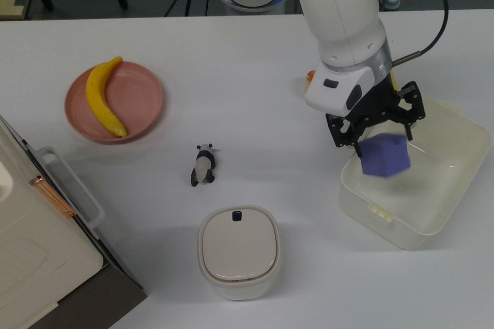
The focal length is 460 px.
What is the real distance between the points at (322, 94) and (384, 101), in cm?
10.5
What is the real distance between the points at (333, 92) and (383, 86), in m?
0.084
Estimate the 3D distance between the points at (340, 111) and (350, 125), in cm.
15.2
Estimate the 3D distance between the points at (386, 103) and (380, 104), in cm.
1.2
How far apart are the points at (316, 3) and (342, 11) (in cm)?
3.0
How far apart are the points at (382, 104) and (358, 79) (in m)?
0.082
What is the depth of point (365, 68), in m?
0.574
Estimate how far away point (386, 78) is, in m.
0.621
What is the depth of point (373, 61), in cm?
57.5
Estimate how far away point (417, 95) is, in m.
0.670
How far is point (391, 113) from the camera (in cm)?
68.3
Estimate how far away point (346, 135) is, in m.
0.735
